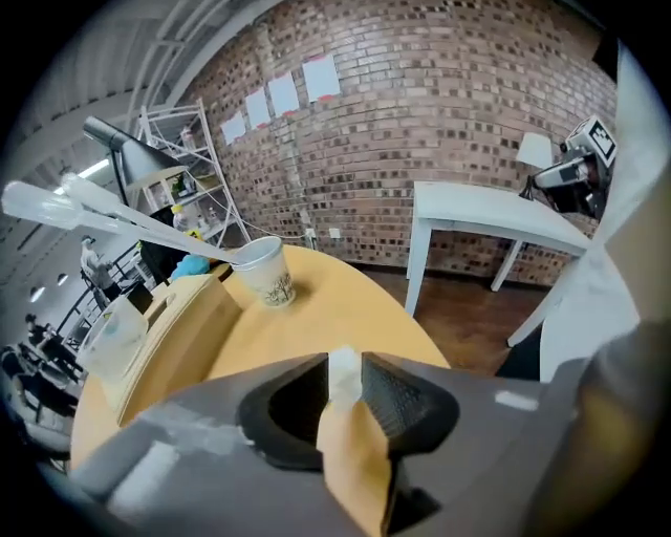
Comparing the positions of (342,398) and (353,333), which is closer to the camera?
(342,398)

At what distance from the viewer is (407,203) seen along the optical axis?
0.955 m

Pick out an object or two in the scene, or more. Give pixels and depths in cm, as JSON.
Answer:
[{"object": "tissue", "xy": [343, 368], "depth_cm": 14.2}]

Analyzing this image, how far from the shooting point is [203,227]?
4.374 feet

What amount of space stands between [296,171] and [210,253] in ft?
3.992

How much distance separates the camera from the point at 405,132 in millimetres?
687

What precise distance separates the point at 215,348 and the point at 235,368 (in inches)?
2.03

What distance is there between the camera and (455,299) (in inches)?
40.53

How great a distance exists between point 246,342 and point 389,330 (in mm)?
196

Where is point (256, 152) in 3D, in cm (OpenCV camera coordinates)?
(-70.9, -103.7, 105.2)

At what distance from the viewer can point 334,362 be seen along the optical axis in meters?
0.151

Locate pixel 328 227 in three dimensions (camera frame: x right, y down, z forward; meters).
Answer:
(-0.096, -0.404, 1.304)

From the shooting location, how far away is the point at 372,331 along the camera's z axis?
184 millimetres

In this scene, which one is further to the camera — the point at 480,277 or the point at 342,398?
the point at 480,277

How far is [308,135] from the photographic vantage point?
0.868m

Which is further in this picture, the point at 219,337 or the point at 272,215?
the point at 272,215

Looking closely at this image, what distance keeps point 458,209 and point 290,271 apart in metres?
0.539

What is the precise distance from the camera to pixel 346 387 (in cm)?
12.8
